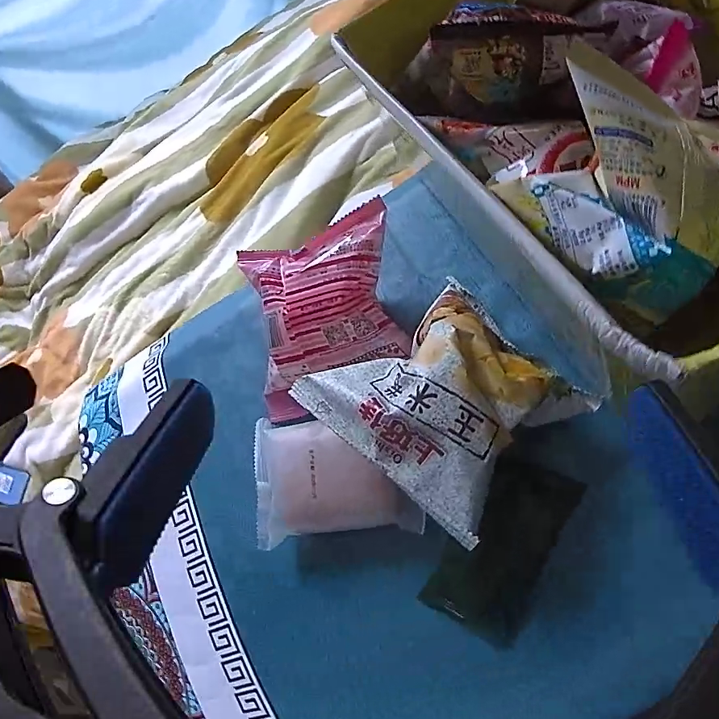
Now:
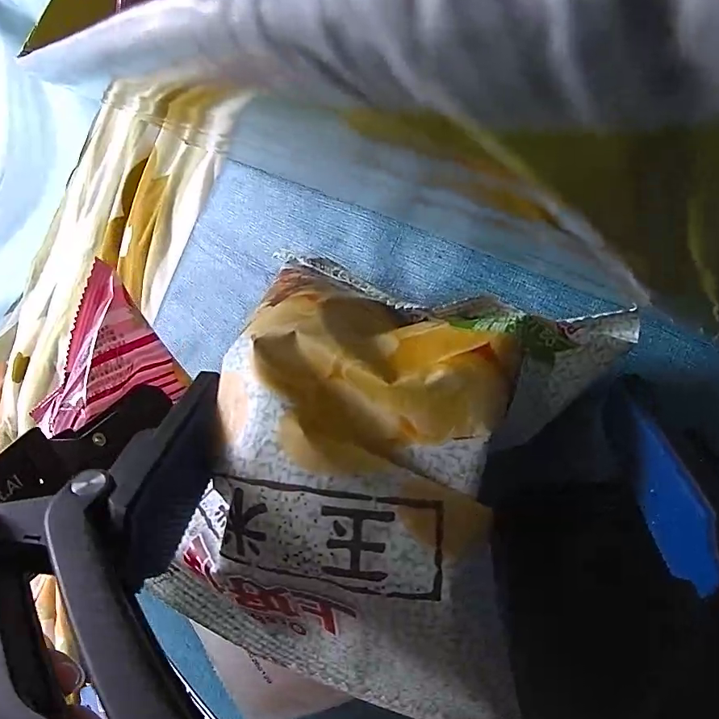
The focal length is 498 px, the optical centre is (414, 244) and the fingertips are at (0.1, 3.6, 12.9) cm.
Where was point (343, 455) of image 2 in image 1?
[473, 390]
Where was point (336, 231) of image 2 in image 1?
[476, 277]
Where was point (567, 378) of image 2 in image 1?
[565, 414]
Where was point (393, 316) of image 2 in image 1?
[500, 343]
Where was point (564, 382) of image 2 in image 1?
[562, 416]
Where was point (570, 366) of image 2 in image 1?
[565, 403]
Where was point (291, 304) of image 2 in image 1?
[469, 318]
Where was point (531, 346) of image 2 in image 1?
[554, 388]
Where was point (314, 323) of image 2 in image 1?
[480, 333]
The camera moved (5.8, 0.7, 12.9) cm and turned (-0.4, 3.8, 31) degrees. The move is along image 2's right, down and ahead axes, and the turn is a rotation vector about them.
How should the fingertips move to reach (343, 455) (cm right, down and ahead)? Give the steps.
Same point in image 1: (473, 390)
Lens distortion: too large to triangulate
Depth ≈ 9.0 cm
Right of the camera ≈ -1.4 cm
Down from the camera ≈ 4.1 cm
Offset = (right, down, depth) - fingertips = (-1.4, 4.1, 9.0) - (0.1, 3.6, 12.9) = (-1.5, 0.5, -3.9) cm
If I closed now, would that point be between the fingertips? maybe
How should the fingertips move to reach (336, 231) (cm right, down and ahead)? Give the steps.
Same point in image 1: (476, 277)
Lens distortion: small
With the camera's turn undone = (476, 277) rotated by (0.4, -3.8, -31) degrees = (451, 246)
Parallax in x = 451 - 336 = 115 px
Pixels from centre = 451 - 414 = 37 px
Depth = (focal length * move right - pixels from centre * move ahead) / parallax = (498 * 5.8 - 37 * 12.9) / 115 = (2888.4 - 477.3) / 115 = 2411.1 / 115 = 21.0 cm
Right of the camera = (x - centre x) * depth / focal length = (336 - 414) * 21.0 / 498 = -3.3 cm
Down from the camera = (y - centre y) * depth / focal length = (231 - 244) * 21.0 / 498 = -0.5 cm
Offset = (right, down, depth) - fingertips = (-3.3, -0.5, 21.0) - (0.1, 3.6, 12.9) = (-3.4, -4.1, 8.1) cm
If I closed now, would that point be between the fingertips? no
